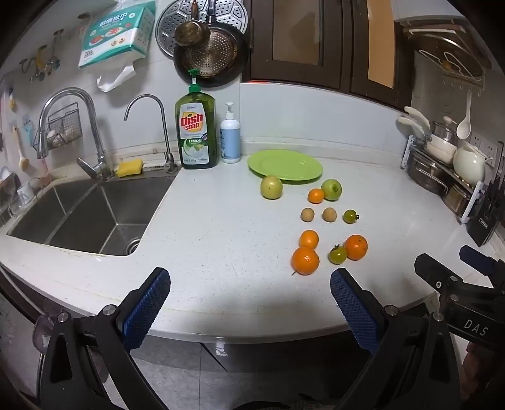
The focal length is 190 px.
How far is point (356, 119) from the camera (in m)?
0.576
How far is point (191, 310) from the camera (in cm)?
22.0
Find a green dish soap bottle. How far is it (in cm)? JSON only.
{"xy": [195, 110], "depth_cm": 44.4}
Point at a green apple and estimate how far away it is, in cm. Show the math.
Pixel: (332, 188)
Edges: (328, 179), (336, 200)
Size in the image = sqrt((336 - 328)^2 + (200 - 179)^2) = 22 px
True size: about 5.1 cm
Distance = focal length * true size / size in the image = 190 * 5.1 / 22 = 44.0 cm
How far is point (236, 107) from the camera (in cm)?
55.9
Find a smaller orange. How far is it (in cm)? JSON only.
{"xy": [316, 195], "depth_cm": 40.5}
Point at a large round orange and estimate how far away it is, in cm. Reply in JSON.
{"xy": [356, 247], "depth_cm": 27.4}
